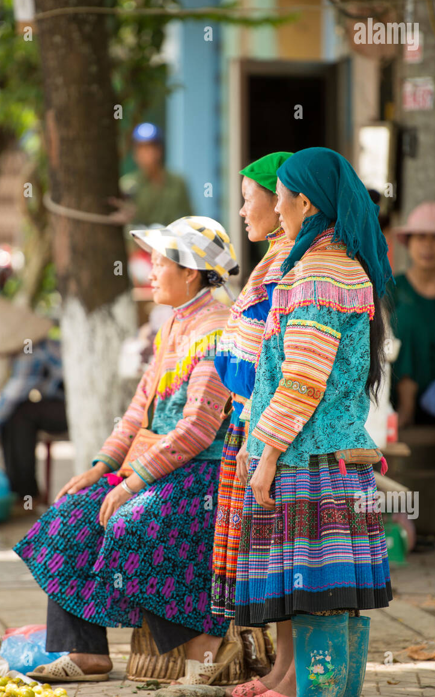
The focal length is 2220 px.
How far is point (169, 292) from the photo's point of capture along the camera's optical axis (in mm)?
8581

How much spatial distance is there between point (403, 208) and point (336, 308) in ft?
27.6

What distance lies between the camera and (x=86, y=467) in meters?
13.1

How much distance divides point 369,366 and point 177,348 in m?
1.78

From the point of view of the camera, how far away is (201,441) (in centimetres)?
822

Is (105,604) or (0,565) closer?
(105,604)

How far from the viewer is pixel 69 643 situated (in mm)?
8376

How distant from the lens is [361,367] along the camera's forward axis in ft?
22.0

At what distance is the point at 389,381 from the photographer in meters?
11.9

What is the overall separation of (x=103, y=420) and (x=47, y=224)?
8711 millimetres

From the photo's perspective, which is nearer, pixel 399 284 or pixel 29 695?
pixel 29 695

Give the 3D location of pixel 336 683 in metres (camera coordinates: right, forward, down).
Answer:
(0.36, 6.63, 1.00)

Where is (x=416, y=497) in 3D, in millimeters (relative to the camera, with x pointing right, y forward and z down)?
(1202, 13409, 904)

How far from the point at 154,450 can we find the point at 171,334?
0.61 m

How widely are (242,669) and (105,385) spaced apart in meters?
4.83

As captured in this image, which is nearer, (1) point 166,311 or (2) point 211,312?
(2) point 211,312

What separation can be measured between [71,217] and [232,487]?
18.1 ft

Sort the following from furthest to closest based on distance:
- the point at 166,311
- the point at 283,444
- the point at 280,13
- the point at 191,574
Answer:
the point at 280,13 → the point at 166,311 → the point at 191,574 → the point at 283,444

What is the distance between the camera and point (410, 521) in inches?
524

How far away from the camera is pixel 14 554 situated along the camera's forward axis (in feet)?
44.0

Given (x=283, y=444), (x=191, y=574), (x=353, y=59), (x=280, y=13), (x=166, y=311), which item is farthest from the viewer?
(x=280, y=13)

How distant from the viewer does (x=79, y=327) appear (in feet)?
42.7

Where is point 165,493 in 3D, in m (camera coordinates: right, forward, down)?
(-0.19, 8.24, 0.54)
